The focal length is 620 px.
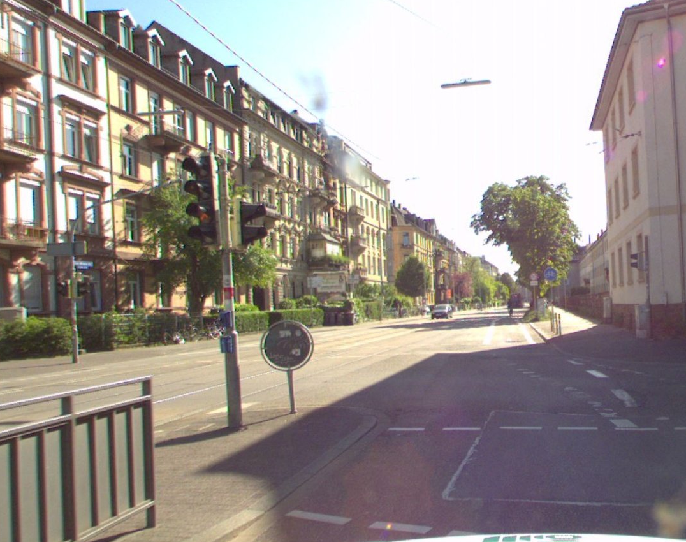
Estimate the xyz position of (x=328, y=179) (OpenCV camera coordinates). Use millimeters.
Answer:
(-663, -9727, 70728)

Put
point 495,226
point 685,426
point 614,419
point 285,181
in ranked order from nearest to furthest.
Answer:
point 685,426
point 614,419
point 495,226
point 285,181

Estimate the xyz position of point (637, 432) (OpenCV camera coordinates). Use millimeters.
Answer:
(3349, 1840, 6428)

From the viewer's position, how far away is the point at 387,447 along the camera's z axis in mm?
6726

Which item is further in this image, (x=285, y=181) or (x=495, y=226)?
(x=285, y=181)

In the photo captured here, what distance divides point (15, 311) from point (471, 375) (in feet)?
71.5

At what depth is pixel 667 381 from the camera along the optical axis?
9.75 meters

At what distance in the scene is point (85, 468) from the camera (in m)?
4.12

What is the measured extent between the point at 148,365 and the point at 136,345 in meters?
8.69

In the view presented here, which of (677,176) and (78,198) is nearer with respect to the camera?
(677,176)

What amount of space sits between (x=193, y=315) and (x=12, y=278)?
8.35m

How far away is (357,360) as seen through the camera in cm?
1880

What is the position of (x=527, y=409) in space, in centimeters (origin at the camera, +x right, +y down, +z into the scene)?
(263, 195, 841)

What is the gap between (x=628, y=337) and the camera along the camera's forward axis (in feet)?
62.4

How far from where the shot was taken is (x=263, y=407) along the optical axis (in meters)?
9.97

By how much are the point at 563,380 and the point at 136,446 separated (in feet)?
27.1

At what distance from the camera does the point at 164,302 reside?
4202 cm

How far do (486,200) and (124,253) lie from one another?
1287 inches

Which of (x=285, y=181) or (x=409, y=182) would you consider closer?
(x=409, y=182)

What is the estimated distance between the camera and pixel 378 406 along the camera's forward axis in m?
9.27

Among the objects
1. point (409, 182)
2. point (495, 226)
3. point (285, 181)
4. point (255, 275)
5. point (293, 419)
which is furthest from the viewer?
point (285, 181)

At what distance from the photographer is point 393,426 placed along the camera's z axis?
7858mm

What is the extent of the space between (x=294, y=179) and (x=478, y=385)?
172ft
